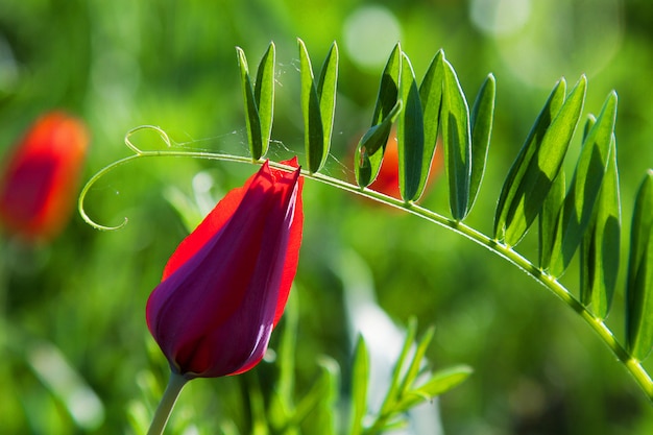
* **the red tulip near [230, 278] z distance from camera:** 23 cm
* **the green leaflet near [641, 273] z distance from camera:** 25 cm
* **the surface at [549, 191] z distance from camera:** 25 cm
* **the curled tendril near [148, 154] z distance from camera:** 23 cm
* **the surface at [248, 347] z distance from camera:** 24 cm
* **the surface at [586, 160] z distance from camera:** 25 cm
